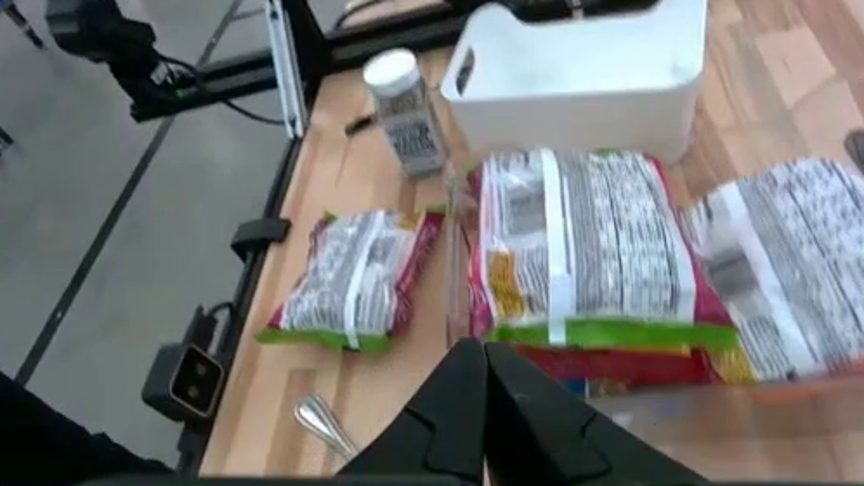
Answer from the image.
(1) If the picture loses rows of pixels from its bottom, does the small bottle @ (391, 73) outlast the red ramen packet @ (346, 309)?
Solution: Yes.
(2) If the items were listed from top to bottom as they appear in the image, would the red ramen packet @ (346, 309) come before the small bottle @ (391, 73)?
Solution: No.
